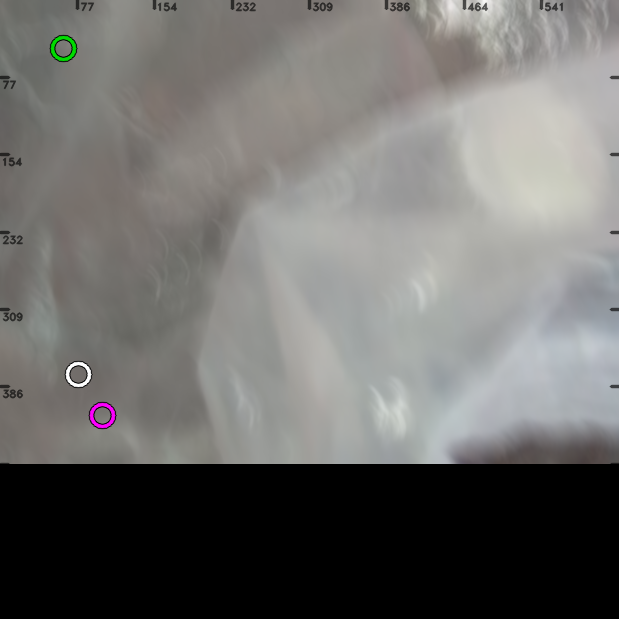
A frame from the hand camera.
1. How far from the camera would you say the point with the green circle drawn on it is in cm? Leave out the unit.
28.6
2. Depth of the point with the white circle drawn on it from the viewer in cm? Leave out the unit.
25.8
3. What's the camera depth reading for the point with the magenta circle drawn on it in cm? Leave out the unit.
25.7
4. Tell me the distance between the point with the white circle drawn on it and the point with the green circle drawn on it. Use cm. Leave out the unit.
14.5
